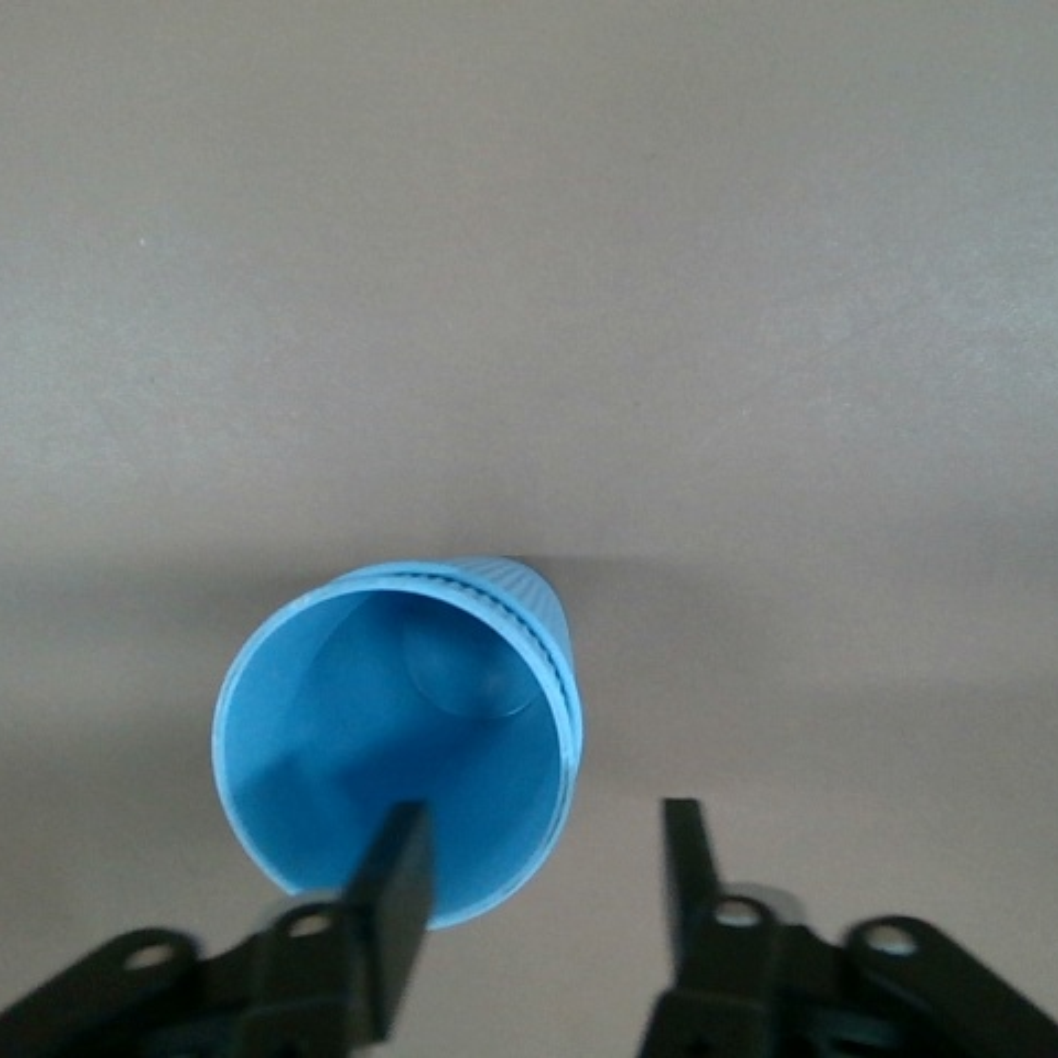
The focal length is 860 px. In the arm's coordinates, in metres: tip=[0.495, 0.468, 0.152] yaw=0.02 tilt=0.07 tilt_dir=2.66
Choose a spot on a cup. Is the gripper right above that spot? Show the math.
Cup: pixel (415, 682)
Where the gripper would land: (562, 775)
Gap right in the image ~ -0.063 m
Gap up in the image ~ -0.005 m (measured in the arm's xy plane; from this camera angle, the point appears above the landing spot)
Image right, in the arm's axes = (cos(yaw), sin(yaw)) = (cos(0.02), sin(0.02)) = (1.000, 0.020)
Image up, in the arm's axes = (-sin(yaw), cos(yaw)) = (-0.020, 1.000)
Move = gap right * image right + gap up * image up = -0.063 * (1.000, 0.020) + (-0.005) * (-0.020, 1.000) = (-0.063, -0.006) m
Goal = tip + move = (0.495, 0.468) + (-0.063, -0.006) = (0.432, 0.462) m
Distance to move = sqrt((-0.063)**2 + (-0.006)**2) = 0.063 m
Lined up (within 0.02 m)? 0.063 >= 0.02, so no
